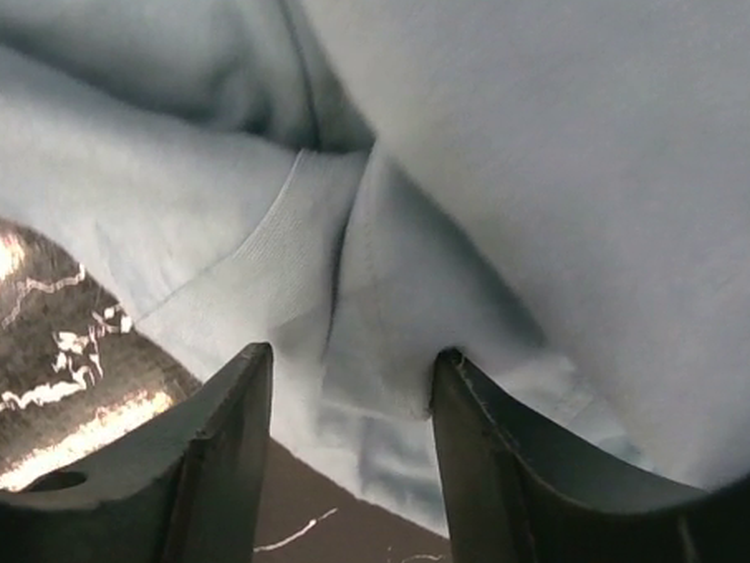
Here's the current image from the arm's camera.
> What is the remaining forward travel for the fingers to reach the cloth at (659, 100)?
1.4 centimetres.
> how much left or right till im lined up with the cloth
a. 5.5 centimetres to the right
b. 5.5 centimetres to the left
a.
